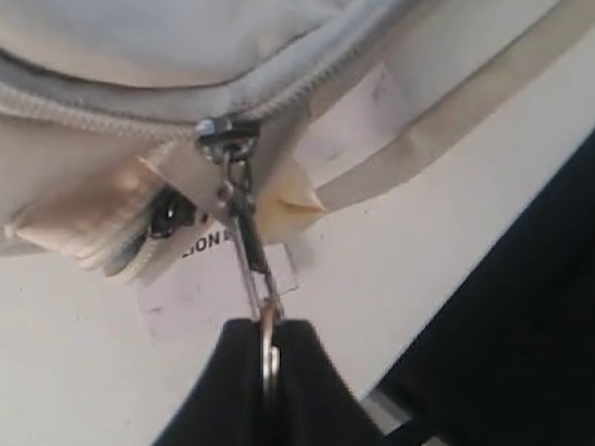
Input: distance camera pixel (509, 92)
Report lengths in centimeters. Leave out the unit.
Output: 33.4
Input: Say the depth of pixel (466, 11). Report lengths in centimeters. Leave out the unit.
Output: 32.6
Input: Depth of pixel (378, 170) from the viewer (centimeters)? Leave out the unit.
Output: 32.9
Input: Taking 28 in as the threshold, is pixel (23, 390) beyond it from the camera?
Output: No.
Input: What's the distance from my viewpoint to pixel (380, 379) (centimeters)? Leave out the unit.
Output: 33.8
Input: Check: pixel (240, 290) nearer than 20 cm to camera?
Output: No.
